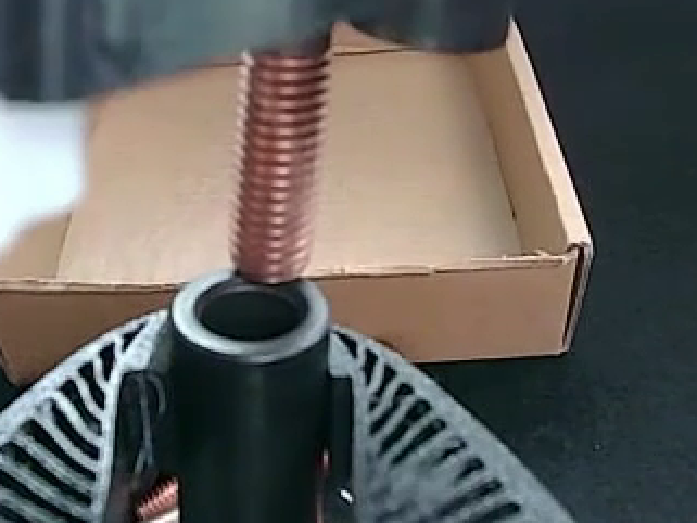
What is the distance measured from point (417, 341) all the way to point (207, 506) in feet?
0.447

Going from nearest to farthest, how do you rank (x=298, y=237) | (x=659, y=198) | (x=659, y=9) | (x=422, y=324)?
(x=298, y=237) → (x=422, y=324) → (x=659, y=198) → (x=659, y=9)

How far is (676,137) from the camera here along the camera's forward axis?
13.21 inches

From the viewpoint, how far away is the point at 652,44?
37.5 cm

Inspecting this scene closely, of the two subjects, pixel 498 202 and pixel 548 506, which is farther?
pixel 498 202

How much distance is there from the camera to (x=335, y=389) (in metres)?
0.125

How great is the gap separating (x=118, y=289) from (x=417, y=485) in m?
0.158

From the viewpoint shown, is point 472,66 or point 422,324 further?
point 472,66

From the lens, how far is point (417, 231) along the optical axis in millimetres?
306

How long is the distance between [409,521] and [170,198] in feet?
0.787

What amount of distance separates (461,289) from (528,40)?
0.553 feet

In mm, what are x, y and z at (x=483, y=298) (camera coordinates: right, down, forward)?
(33, 9, 251)

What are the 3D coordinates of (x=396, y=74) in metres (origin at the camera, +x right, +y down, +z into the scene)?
(0.018, -0.069, 0.363)

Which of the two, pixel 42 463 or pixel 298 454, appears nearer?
pixel 42 463

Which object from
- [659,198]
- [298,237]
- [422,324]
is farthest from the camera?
[659,198]

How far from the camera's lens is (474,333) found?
0.260 meters

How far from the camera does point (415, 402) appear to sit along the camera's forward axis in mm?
115

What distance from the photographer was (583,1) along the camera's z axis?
401 mm

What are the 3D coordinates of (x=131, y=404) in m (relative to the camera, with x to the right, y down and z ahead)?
(-0.026, 0.017, 0.116)

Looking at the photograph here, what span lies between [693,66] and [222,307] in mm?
288

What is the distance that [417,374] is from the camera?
12.0 centimetres

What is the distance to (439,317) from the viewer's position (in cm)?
25.6

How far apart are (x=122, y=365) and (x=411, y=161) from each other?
0.718 ft
